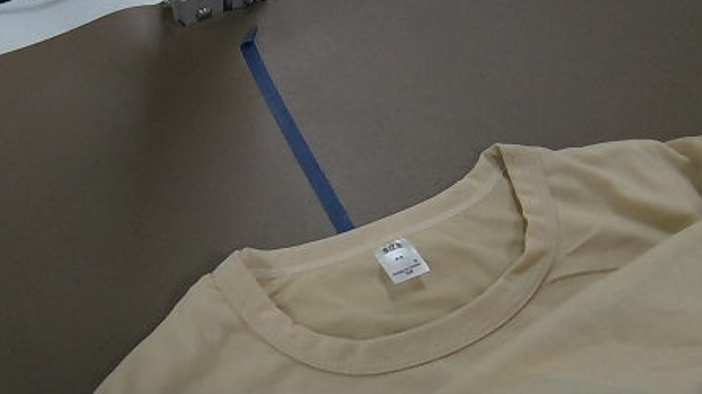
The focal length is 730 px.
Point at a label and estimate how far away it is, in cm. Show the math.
Pixel: (401, 259)
Edge pixels: (388, 242), (413, 277)
Size in pixels = √((413 - 388)² + (277 - 242)²) = 43 px
True size ≈ 2.3 cm
Distance = focal length · true size / size in pixels = 730 · 2.3 / 43 = 39.0 cm
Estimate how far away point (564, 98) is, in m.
0.437
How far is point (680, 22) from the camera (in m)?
0.466
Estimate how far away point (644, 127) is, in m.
0.424
